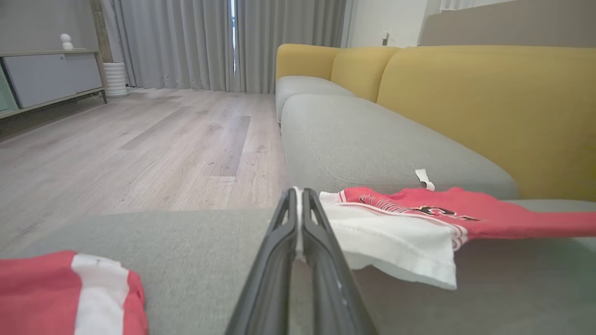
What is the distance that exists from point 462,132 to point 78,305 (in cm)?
105.5

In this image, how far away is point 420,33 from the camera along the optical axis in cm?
152.9

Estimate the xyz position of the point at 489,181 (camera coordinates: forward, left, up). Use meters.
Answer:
(0.564, -0.485, -0.009)

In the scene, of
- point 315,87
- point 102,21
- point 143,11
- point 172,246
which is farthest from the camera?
point 143,11

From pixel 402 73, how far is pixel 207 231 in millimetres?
1322

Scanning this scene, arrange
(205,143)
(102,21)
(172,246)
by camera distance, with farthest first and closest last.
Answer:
(102,21)
(205,143)
(172,246)

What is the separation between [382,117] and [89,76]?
2495mm

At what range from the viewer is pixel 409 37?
64.94 inches

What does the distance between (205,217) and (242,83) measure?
3326mm

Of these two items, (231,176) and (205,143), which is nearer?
(231,176)

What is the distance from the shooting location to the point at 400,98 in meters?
1.243

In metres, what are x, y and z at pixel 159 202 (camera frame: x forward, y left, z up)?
(0.923, 0.568, -0.101)

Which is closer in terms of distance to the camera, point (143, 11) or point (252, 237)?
point (252, 237)

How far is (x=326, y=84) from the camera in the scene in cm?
192.3

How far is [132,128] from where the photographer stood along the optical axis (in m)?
1.650

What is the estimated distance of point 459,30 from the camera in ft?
3.996

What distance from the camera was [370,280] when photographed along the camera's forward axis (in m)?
0.224

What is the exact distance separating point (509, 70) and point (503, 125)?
170 mm

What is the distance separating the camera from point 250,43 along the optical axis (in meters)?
3.032

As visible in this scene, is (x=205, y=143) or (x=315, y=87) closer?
(x=205, y=143)

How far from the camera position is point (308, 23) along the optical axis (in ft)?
9.856

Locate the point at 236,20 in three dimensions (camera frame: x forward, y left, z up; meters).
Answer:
(2.895, 0.794, 2.034)

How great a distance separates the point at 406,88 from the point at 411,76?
6.3 centimetres
